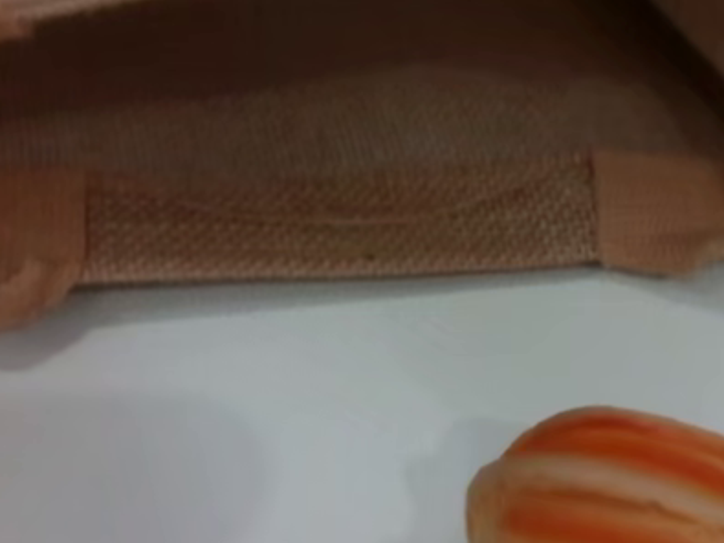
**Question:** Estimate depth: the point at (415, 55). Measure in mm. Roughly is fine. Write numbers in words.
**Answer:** Two hundred seventy-three millimetres.

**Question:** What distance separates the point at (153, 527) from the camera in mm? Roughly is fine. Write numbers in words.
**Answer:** Two hundred four millimetres.

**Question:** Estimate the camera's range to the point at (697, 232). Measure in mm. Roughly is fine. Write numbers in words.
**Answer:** Two hundred fifty-six millimetres.

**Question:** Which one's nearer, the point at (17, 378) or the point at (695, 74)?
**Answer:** The point at (17, 378).

